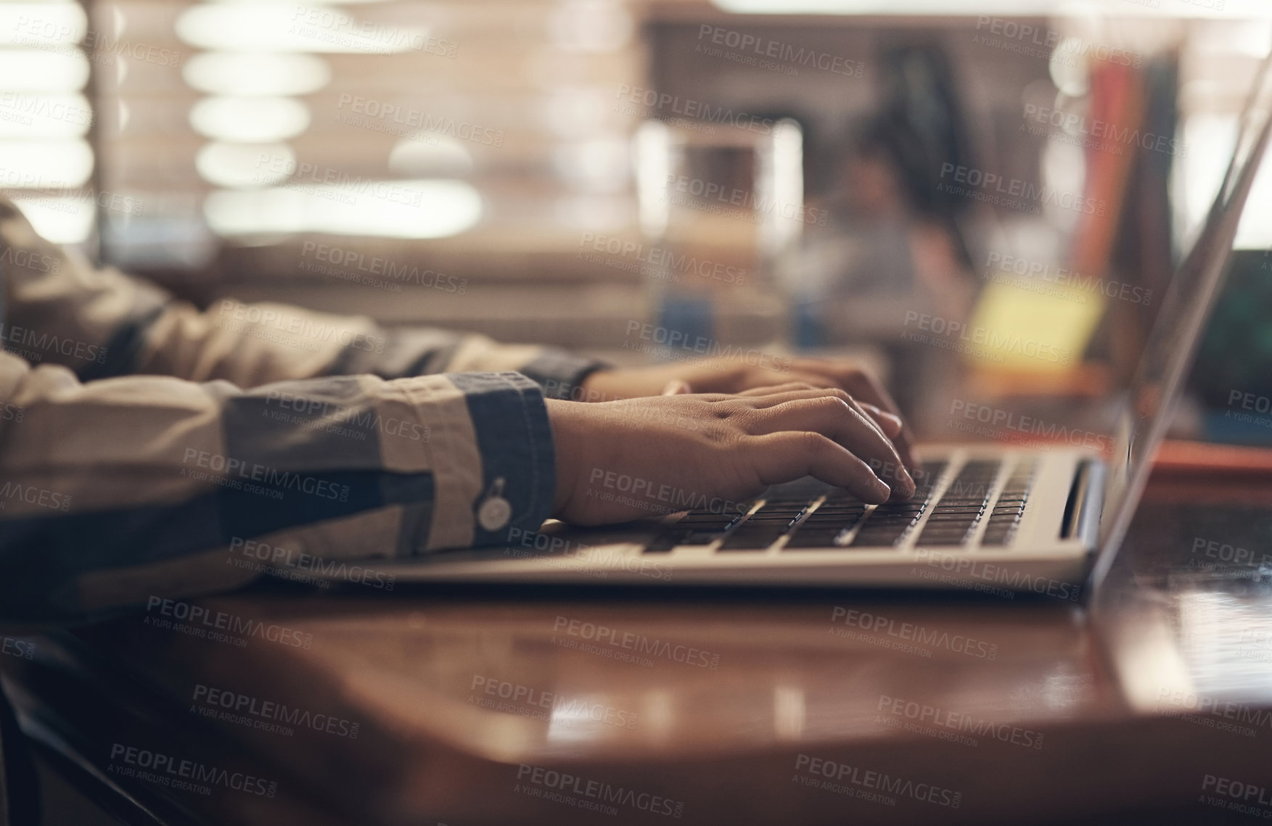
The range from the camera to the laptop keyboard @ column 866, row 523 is 43 cm.
